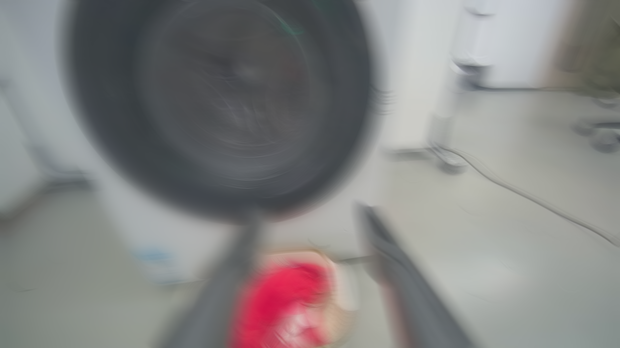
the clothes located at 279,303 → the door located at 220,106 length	38.0 cm.
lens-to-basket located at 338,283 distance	45.5 cm.
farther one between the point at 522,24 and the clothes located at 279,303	The point at 522,24.
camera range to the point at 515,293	56.3 cm.
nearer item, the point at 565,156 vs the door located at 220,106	The door located at 220,106.
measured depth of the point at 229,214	47.0 cm.
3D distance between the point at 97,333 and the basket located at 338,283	52.7 cm.
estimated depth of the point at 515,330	49.0 cm.
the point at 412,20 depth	89.5 cm.
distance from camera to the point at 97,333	49.3 cm.
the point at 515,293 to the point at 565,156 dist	116.8 cm.
